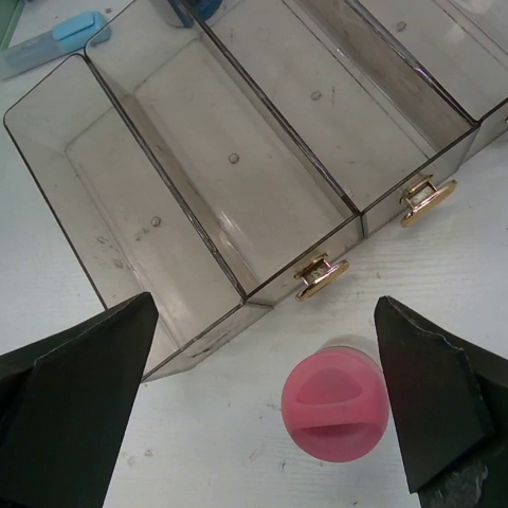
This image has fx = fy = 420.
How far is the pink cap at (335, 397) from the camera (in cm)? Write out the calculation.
Actual size ≈ 4.2 cm
Edges: (335, 347), (335, 461)
Size in the image = 461 − 347 = 114 px
Distance = focal length × actual size / size in the image = 420 × 4.2 / 114 = 15.5 cm
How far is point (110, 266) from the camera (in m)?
0.301
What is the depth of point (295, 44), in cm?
32.2
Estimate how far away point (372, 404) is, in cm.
15.0
